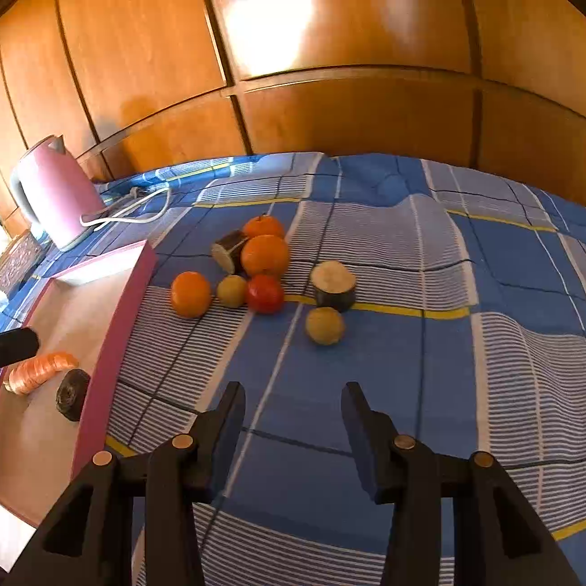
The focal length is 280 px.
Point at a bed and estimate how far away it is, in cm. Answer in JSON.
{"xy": [456, 360], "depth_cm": 15.6}
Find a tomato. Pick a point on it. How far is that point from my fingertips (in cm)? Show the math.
Where the fingertips would meet: at (295, 390), depth ≈ 12.9 cm
Tomato: at (265, 293), depth ≈ 20.3 cm
Ahead = object depth - fingertip depth = 20.3 - 12.9 = 7.4 cm
Right of the fingertips ≈ -2.1 cm
Down from the fingertips ≈ -5.2 cm
Total distance = √(ahead² + right² + down²) = √(7.4² + (-2.1)² + (-5.2)²) = 9.3 cm
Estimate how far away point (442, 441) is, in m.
0.126
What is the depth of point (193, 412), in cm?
16.5
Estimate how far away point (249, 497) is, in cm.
12.4
